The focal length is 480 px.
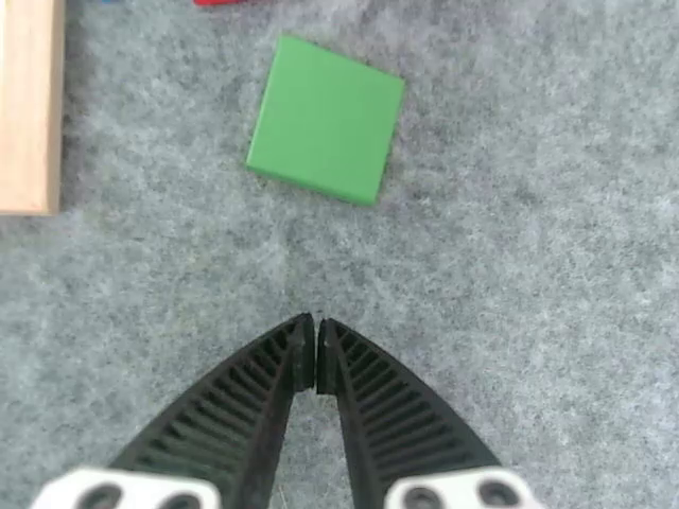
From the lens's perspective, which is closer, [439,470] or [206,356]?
[439,470]

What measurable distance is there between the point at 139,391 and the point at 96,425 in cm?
1.3

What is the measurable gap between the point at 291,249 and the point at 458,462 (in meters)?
0.069

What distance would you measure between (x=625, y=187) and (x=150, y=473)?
159 millimetres

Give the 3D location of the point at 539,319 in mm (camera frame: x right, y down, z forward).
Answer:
(63, 22, 150)

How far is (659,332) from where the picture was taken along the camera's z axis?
0.163 metres

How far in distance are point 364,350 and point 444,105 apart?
0.077 m

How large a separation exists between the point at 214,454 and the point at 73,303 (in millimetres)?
59

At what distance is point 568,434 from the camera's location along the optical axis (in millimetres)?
151

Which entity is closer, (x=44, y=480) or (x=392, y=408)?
(x=392, y=408)

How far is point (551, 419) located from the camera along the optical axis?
0.490 ft

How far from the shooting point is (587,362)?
0.154 meters

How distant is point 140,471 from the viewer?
7.8 cm

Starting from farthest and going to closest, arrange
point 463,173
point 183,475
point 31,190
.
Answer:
point 463,173
point 31,190
point 183,475

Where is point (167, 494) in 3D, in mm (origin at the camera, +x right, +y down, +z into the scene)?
(-25, 36, 71)

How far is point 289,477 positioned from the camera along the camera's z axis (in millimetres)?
128

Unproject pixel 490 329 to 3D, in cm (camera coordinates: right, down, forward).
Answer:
(4.7, 2.4, 14.6)

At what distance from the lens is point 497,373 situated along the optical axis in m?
0.146

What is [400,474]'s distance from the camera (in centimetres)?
8.0

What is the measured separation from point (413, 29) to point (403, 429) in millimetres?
111

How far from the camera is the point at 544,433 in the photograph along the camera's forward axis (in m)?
0.149

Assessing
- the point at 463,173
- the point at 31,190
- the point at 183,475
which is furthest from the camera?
the point at 463,173
